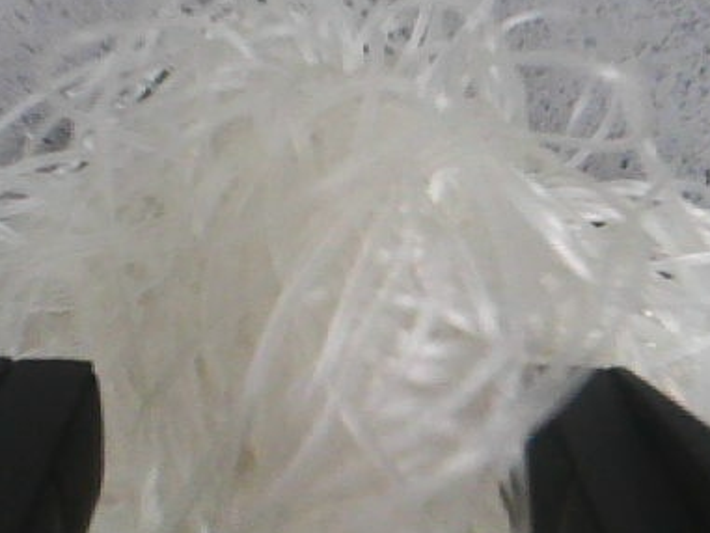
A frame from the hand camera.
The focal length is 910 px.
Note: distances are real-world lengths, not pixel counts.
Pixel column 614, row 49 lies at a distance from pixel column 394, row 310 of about 17.4 cm.
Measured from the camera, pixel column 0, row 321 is 16.5 cm away.
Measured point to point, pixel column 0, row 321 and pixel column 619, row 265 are 10.8 cm apart.
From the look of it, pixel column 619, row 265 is 13.9 cm from the camera.
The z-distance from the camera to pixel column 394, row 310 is 11.4 cm.
